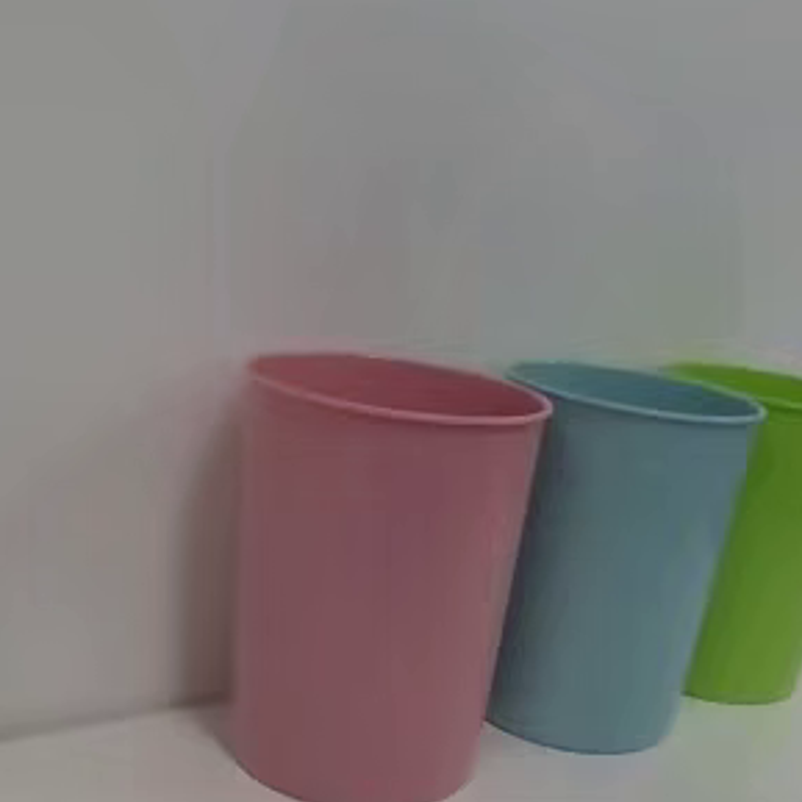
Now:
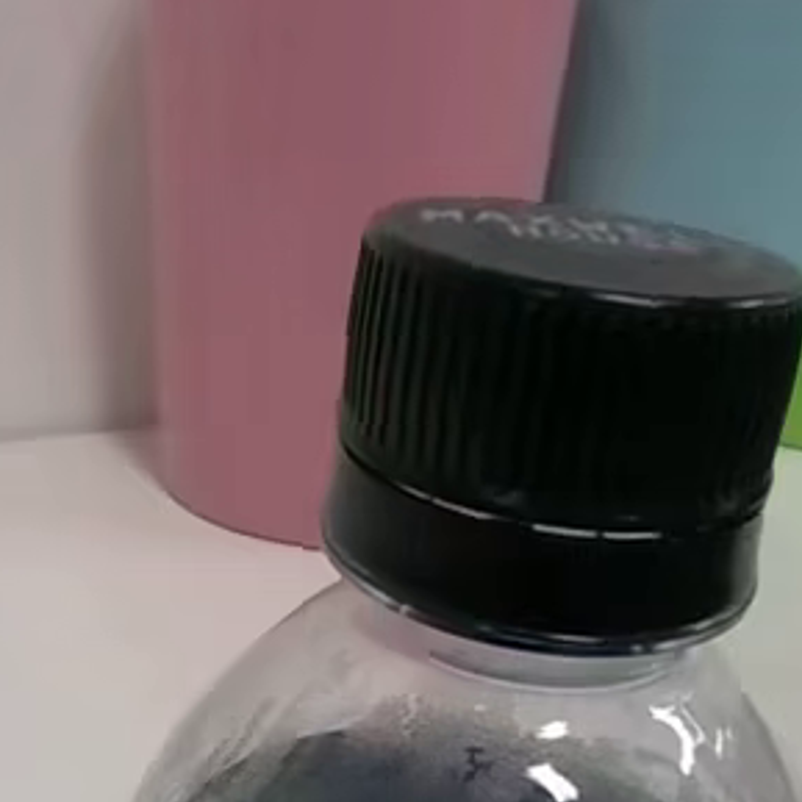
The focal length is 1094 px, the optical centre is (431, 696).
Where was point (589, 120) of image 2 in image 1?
[544, 499]
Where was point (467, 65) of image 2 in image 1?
[471, 506]
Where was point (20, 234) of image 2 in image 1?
[134, 577]
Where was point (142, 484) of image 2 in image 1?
[218, 755]
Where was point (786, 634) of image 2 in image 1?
out of view
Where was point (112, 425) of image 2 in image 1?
[185, 702]
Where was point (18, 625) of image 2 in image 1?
out of view
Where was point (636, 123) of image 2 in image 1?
[577, 504]
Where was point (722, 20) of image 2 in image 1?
[635, 446]
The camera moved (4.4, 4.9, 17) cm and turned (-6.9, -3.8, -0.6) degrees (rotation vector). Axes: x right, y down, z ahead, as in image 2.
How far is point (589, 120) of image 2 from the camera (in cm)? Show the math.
In image 1: (544, 499)
Lens distortion: small
Corrected for the turn = (544, 499) rotated by (6.9, 3.8, 0.6) degrees = (625, 358)
Shift in y = 358 - 120 = 238 px
Pixels from centre = 358 - 696 = -338 px
Depth = (focal length · move down - pixels from centre · move ahead) / shift = (1094 · 4.9 - (-338) · 17) / 238 = (5360.6 - (-5746)) / 238 = 11106.6 / 238 = 46.7 cm
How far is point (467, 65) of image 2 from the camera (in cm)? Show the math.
In image 1: (471, 506)
Lens distortion: small
Corrected for the turn = (471, 506) rotated by (6.9, 3.8, 0.6) degrees = (549, 366)
Shift in y = 366 - 65 = 301 px
Pixels from centre = 366 - 696 = -330 px
Depth = (focal length · move down - pixels from centre · move ahead) / shift = (1094 · 4.9 - (-330) · 17) / 301 = (5360.6 - (-5610)) / 301 = 10970.6 / 301 = 36.4 cm
